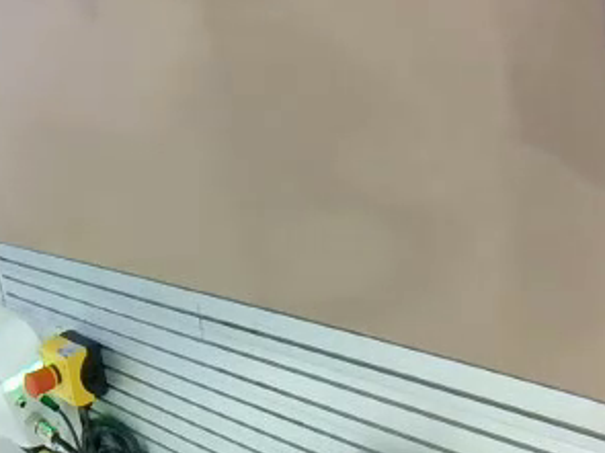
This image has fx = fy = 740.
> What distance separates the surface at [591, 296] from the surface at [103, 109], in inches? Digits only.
15.2
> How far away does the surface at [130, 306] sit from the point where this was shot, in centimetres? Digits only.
88.0
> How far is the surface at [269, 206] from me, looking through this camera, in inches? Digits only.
19.0
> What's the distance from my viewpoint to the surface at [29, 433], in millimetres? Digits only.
1026
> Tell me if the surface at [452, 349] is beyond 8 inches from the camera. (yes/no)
Yes.
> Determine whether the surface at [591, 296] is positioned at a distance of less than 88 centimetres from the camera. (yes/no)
Yes.
